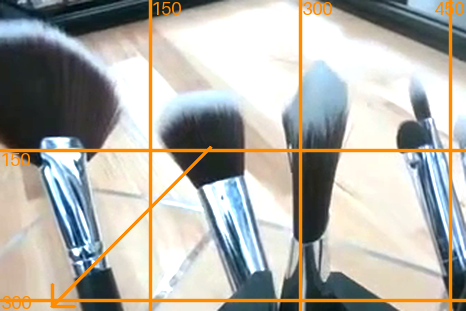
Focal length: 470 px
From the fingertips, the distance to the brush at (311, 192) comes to 3.2 cm.
